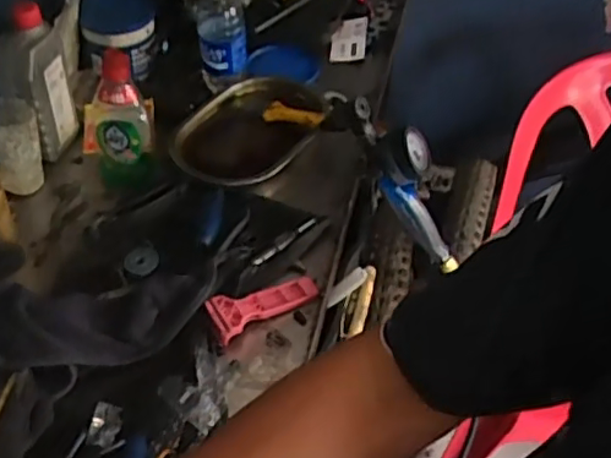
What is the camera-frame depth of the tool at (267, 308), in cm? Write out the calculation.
Opposite edges: (213, 327), (310, 277)
Real span across the line of sight ≈ 11.1 cm
Span in pixels = √((310 - 213)² + (327 - 277)²) = 109 px
Focal length ≈ 690 px
Distance = focal length · real span / span in pixels = 690 · 11.1 / 109 = 70.3 cm
